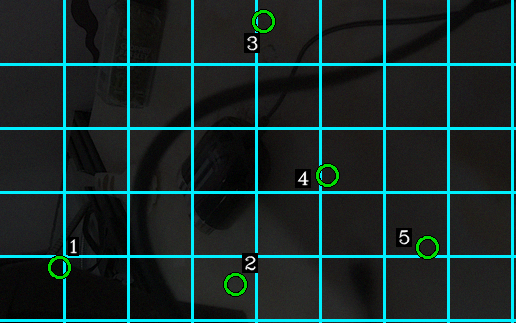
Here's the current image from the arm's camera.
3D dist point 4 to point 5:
5.8 cm.
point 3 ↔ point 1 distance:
18.5 cm.
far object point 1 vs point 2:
Point 2.
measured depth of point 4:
20.2 cm.
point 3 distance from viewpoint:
24.1 cm.
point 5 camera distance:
16.5 cm.
